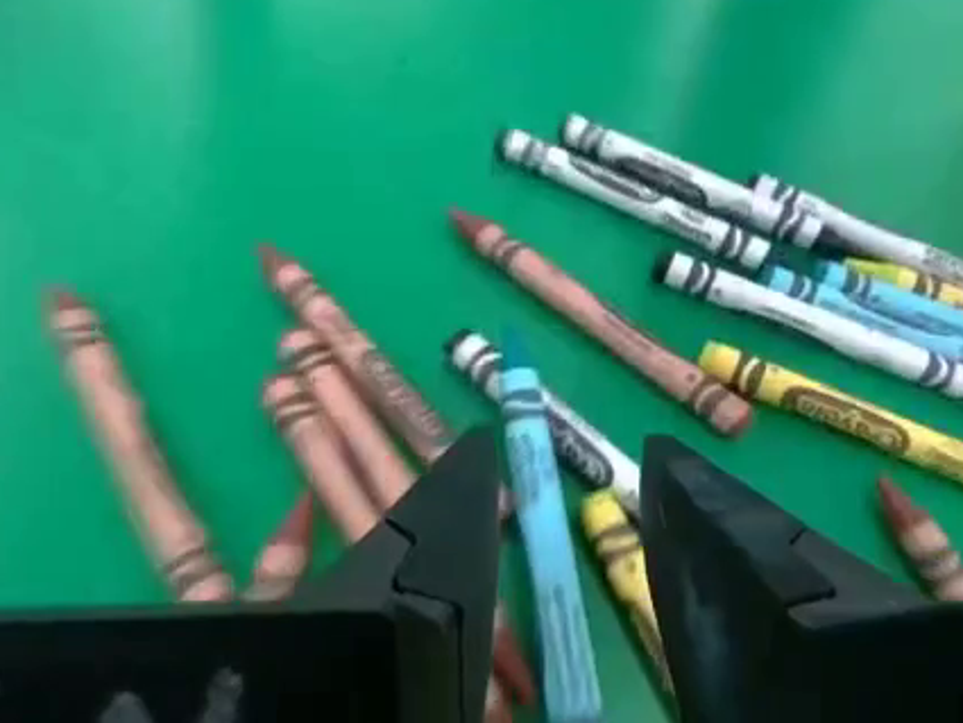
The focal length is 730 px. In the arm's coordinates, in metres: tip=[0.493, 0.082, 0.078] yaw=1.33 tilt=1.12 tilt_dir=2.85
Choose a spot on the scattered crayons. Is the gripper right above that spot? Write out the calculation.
Scattered crayons: pixel (791, 318)
Where the gripper would land: (538, 569)
Offset right in the picture ≈ 0.066 m
Offset up in the picture ≈ 0.069 m
Picture right, in the arm's axes = (cos(yaw), sin(yaw)) = (cos(1.33), sin(1.33)) = (0.238, 0.971)
Picture up, in the arm's axes = (-sin(yaw), cos(yaw)) = (-0.971, 0.238)
Move = offset right × picture right + offset up × picture up = 0.066 × (0.238, 0.971) + 0.069 × (-0.971, 0.238) = (-0.051, 0.081) m
Target = tip + move = (0.493, 0.082) + (-0.051, 0.081) = (0.442, 0.163) m
Distance to move = √((-0.051)² + 0.081²) = 0.096 m
Lined up (within 0.02 m)? 0.096 ≥ 0.02, so no
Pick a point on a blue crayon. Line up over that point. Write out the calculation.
Blue crayon: pixel (540, 540)
Where the gripper would land: (538, 569)
Offset right in the picture ≈ 0.001 m
Offset up in the picture ≈ 0.006 m
Picture right, in the arm's axes = (cos(yaw), sin(yaw)) = (cos(1.33), sin(1.33)) = (0.238, 0.971)
Picture up, in the arm's axes = (-sin(yaw), cos(yaw)) = (-0.971, 0.238)
Move = offset right × picture right + offset up × picture up = 0.001 × (0.238, 0.971) + 0.006 × (-0.971, 0.238) = (-0.006, 0.002) m
Target = tip + move = (0.493, 0.082) + (-0.006, 0.002) = (0.487, 0.084) m
Distance to move = √((-0.006)² + 0.002²) = 0.006 m
Lined up before the move (within 0.02 m)? 0.006 < 0.02, so yes
